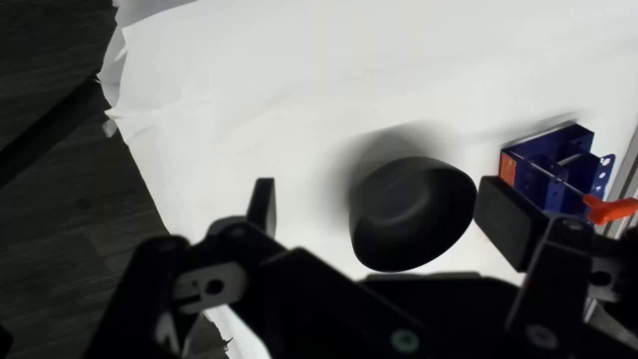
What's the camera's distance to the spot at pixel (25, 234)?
Approximately 122.3 centimeters.
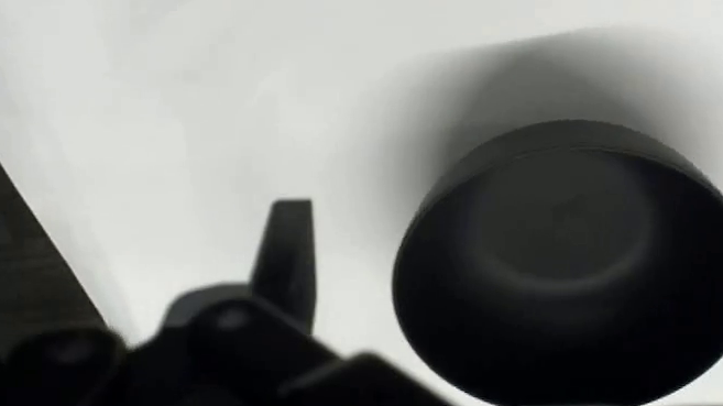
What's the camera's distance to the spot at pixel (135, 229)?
Approximately 46.3 centimeters.
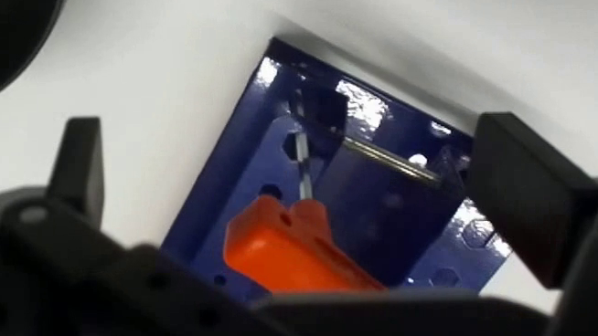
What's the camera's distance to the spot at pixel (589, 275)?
Approximately 10.0 centimeters.
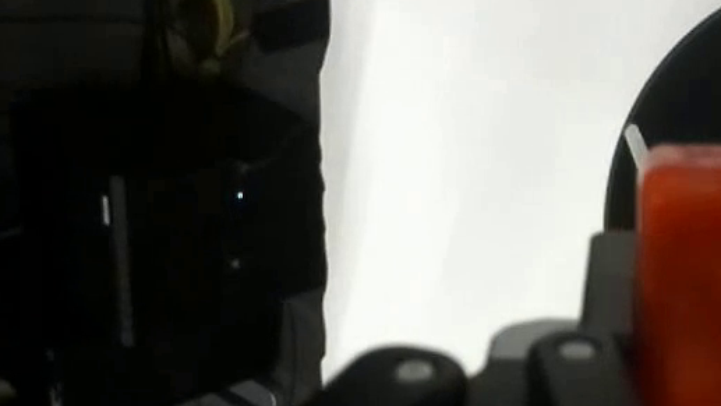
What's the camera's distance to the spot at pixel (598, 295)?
Approximately 14.4 centimeters.
